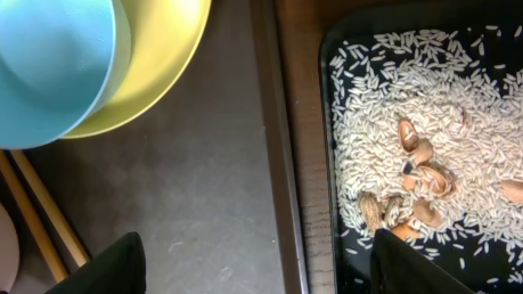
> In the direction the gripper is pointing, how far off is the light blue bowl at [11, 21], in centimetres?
About 16.8 cm
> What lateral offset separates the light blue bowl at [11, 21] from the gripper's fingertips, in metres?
Left by 0.153 m
